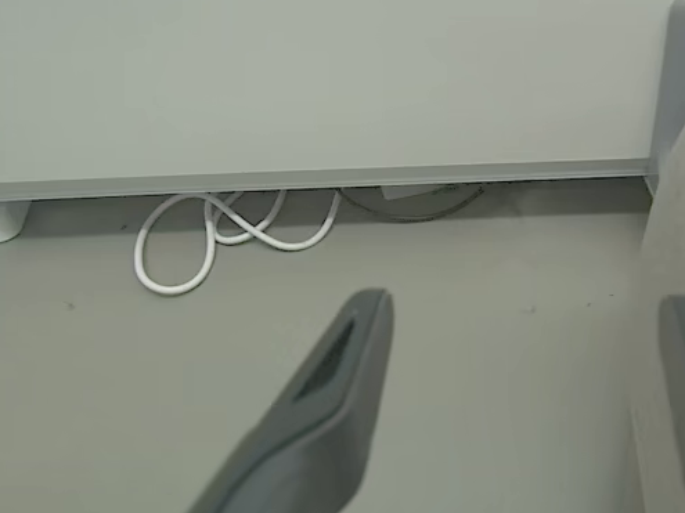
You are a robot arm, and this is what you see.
**Question:** How far off is the spot at pixel column 212, row 42 from whoever took this picture (mm)?
**Answer:** 614

**Question:** What is the true 3D distance from the spot at pixel column 292, row 307 to the spot at pixel column 89, row 491 (mm)?
**Answer:** 216

**Question:** How long would a straight line from the spot at pixel column 212, row 42 to the spot at pixel column 331, row 450 be (mm)?
**Answer:** 577

**Question:** Is it the spot at pixel column 540, row 141 or the spot at pixel column 331, row 450 that's closer to the camera?
**Answer:** spot at pixel column 331, row 450

**Question:** Which of the spot at pixel column 89, row 491 or the spot at pixel column 464, row 134 is the shorter distance from the camera?
**Answer:** spot at pixel column 89, row 491

**Question:** Checking: how far is the spot at pixel column 334, row 78 from my camera right now (mm)?
**Answer:** 616

**Question:** Camera distance of the spot at pixel column 292, row 307 (mm)?
**Answer:** 661

